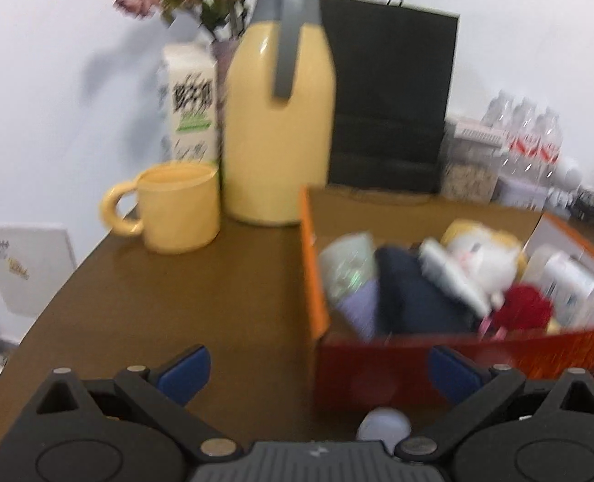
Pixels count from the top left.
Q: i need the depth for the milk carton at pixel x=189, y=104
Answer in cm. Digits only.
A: 44.3
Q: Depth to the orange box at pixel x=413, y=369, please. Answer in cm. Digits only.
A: 16.9
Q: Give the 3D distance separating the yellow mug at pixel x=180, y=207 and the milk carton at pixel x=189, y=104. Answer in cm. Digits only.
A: 19.2
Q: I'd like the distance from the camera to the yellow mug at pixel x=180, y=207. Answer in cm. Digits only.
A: 34.1
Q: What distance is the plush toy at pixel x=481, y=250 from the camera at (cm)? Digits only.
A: 25.6
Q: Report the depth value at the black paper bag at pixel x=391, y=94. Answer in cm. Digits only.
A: 48.5
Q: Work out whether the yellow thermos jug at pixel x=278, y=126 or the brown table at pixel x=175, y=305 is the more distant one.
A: yellow thermos jug
